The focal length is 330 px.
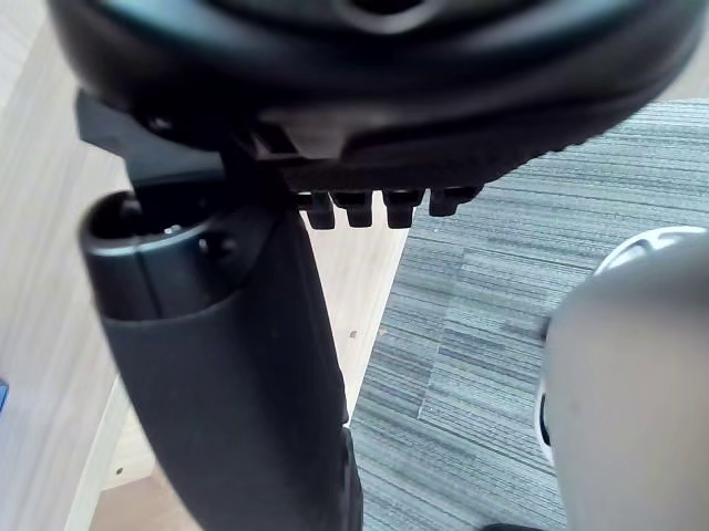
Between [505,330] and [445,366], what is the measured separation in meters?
0.117

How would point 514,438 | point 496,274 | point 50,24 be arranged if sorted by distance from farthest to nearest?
point 496,274, point 514,438, point 50,24

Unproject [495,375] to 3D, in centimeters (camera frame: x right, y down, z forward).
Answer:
(21.8, 17.2, 54.5)

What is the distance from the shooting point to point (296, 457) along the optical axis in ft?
0.218

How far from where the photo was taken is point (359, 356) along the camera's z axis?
0.604 m

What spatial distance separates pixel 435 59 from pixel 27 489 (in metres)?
0.354

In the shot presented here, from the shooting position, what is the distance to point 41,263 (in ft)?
0.896

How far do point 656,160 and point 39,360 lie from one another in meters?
0.807

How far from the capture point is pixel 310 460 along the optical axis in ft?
0.229

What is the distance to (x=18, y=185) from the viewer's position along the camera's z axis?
0.319 meters

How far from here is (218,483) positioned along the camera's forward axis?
63 mm

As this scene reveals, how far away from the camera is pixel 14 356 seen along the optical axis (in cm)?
25.9

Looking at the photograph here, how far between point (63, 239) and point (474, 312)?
545 millimetres

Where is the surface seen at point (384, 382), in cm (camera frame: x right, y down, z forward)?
(4.1, 20.4, 60.8)

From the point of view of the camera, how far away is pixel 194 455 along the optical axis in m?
0.059

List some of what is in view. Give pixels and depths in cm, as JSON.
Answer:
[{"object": "carpet", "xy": [499, 331], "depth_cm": 55.8}]

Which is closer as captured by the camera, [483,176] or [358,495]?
[483,176]

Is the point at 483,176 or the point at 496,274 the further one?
the point at 496,274
